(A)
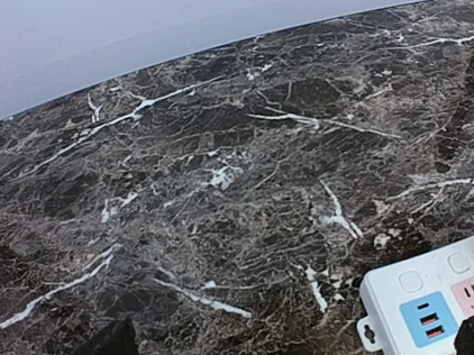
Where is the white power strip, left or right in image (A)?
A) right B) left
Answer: A) right
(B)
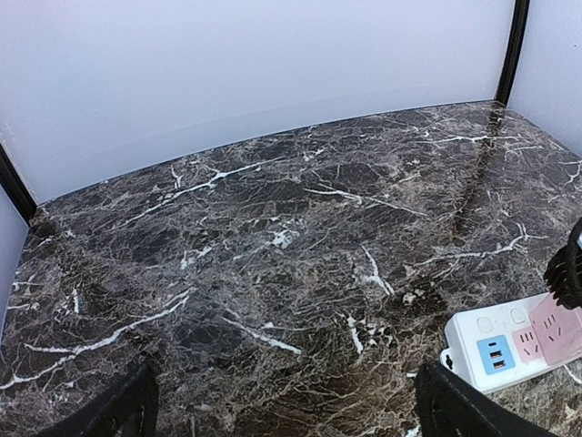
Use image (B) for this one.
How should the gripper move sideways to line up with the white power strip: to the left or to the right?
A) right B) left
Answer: A) right
